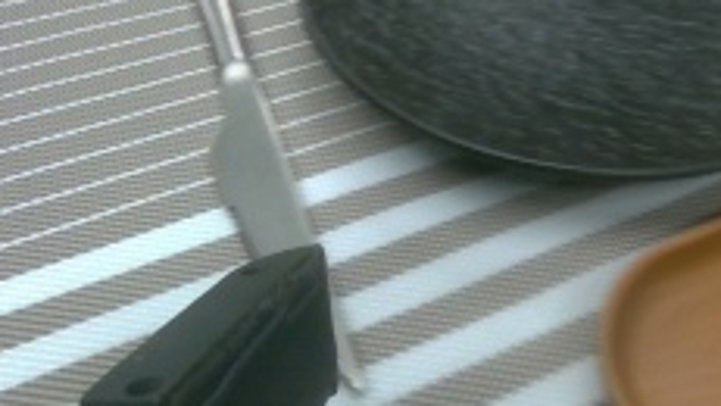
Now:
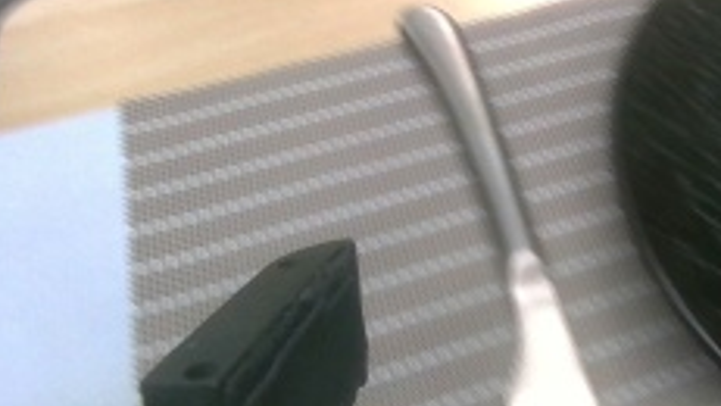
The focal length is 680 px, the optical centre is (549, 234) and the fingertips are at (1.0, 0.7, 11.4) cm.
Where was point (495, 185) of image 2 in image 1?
[219, 24]
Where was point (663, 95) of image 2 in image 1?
out of view
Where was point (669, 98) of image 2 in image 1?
out of view
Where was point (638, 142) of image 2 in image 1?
out of view
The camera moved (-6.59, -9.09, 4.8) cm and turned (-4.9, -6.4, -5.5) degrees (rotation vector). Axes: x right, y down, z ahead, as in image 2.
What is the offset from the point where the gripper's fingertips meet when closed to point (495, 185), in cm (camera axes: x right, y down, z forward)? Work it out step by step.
Match in image 1: (219, 24)
Lens distortion: small
Corrected for the turn = (219, 24) rotated by (4.9, 6.4, 5.5) degrees = (323, -57)
Parallax in y = -57 - 185 = -242 px
Pixels from centre = -57 - 234 = -291 px
Depth = (focal length * move down - pixels from centre * move ahead) / parallax = (680 * (-9.09) - (-291) * 4.8) / (-242) = (-6181.2 - (-1396.8)) / (-242) = -4784.4 / (-242) = 19.8 cm
Right of the camera = (x - centre x) * depth / focal length = (495 - 549) * 19.8 / 680 = -1.6 cm
Down from the camera = (y - centre y) * depth / focal length = (185 - 234) * 19.8 / 680 = -1.4 cm
From the fingertips = (right, down, depth) - fingertips = (-1.6, -1.4, 19.8) - (1.0, 0.7, 11.4) = (-2.6, -2.1, 8.4) cm
Would the fingertips close on that exact spot? no
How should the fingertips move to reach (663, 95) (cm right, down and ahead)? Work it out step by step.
Match in image 1: out of view, so can't triangulate
Depth: about 19.2 cm
Right of the camera = (x - centre x) * depth / focal length = (663 - 549) * 19.2 / 680 = 3.2 cm
Down from the camera = (y - centre y) * depth / focal length = (95 - 234) * 19.2 / 680 = -3.9 cm
From the fingertips = (right, down, depth) - fingertips = (3.2, -3.9, 19.2) - (1.0, 0.7, 11.4) = (2.2, -4.6, 7.8) cm
Would the fingertips close on that exact spot? no
